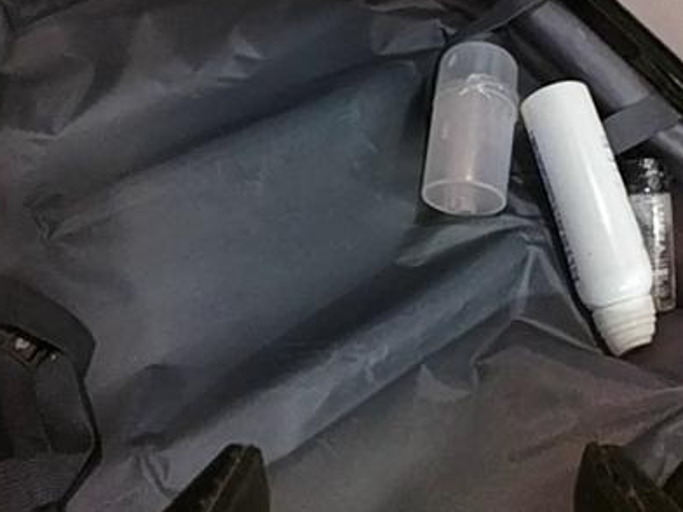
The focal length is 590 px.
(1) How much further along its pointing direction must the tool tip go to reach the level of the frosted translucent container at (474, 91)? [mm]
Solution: Roughly 266 mm ahead of the tips.
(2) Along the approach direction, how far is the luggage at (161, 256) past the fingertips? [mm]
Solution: Roughly 177 mm ahead of the tips.
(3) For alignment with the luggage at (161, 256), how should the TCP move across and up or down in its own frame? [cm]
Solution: Shift 13.6 cm left and 7.4 cm down.
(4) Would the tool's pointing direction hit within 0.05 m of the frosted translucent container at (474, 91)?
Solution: yes
